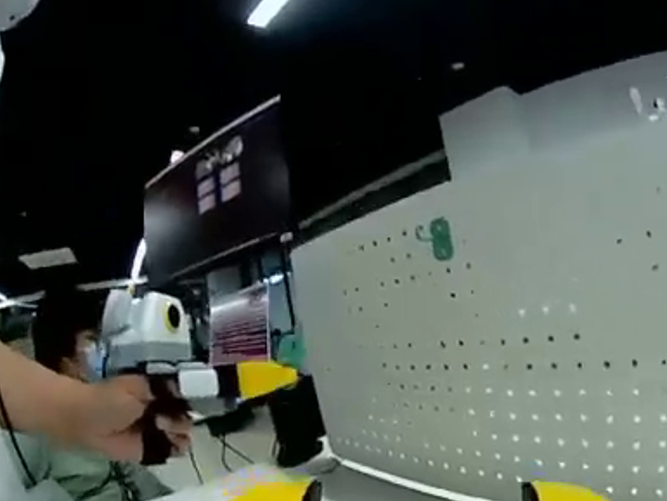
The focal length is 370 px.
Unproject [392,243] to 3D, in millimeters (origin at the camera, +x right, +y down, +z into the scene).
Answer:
(70, -9, 435)

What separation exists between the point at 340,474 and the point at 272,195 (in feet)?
1.876

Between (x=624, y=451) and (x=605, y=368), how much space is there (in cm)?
8.4

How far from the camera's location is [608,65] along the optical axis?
6.630 feet

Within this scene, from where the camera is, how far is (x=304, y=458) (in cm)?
60.4

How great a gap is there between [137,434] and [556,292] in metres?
0.403

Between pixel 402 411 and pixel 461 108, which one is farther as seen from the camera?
pixel 461 108

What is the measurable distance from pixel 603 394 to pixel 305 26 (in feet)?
8.410

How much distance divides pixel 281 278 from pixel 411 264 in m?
5.683

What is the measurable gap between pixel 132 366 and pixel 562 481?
0.421 metres

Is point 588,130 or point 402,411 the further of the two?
point 588,130

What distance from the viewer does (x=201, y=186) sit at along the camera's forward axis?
0.937 m

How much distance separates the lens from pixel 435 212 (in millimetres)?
380

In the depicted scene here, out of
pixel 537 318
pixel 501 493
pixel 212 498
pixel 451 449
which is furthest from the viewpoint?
pixel 212 498

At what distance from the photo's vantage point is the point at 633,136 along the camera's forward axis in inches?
8.33

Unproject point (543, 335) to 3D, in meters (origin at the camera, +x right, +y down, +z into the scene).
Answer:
(0.186, 0.073, 0.282)

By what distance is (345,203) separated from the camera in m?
4.698

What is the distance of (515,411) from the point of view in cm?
30.2

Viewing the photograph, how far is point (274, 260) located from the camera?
20.153 feet

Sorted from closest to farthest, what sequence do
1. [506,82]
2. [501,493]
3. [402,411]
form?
1. [501,493]
2. [402,411]
3. [506,82]

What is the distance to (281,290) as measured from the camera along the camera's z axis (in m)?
5.840

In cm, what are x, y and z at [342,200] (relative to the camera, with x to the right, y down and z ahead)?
(9.9, -64.9, 473.0)

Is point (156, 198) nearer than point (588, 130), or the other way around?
point (156, 198)
